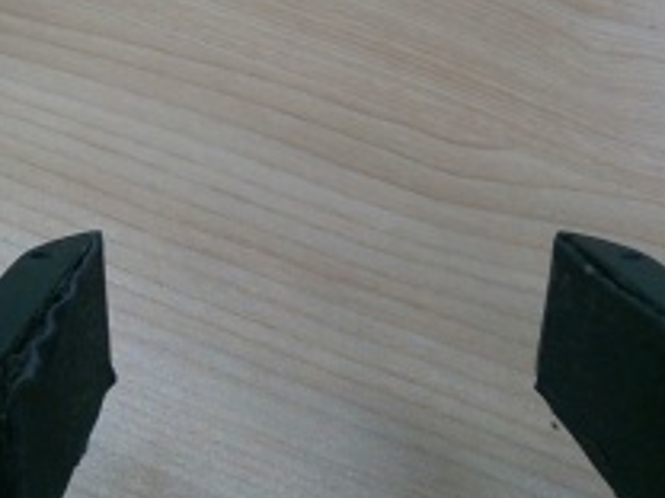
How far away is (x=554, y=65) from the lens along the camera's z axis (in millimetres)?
190

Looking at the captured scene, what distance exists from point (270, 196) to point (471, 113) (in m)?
0.057

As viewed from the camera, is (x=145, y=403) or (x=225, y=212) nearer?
(x=145, y=403)

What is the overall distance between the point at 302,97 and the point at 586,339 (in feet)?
0.342

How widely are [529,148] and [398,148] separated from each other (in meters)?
0.032

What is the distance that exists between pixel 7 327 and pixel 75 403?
0.016 meters

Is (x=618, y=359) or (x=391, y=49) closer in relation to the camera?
(x=618, y=359)

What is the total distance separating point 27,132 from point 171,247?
49mm

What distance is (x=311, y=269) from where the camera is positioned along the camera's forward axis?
0.486ft

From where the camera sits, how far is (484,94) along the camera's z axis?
0.181 metres

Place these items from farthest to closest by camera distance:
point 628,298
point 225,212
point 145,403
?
point 225,212
point 145,403
point 628,298

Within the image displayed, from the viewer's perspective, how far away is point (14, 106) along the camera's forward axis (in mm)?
163

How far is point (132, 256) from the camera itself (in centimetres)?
14.5

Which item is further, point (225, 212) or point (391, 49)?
point (391, 49)

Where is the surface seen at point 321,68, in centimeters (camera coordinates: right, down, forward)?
(-0.3, -4.7, 18.1)

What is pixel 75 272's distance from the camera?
0.084m

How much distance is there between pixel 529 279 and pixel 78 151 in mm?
106

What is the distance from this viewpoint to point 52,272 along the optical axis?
0.081 m

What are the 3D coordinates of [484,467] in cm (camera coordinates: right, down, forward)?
(2.7, 4.0, 13.0)

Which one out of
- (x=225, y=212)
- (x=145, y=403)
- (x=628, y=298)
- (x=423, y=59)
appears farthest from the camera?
(x=423, y=59)

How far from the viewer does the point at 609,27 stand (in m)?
0.201

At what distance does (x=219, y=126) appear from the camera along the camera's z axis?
167 mm

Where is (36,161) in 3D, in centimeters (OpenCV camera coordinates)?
(-6.9, -2.0, 15.6)
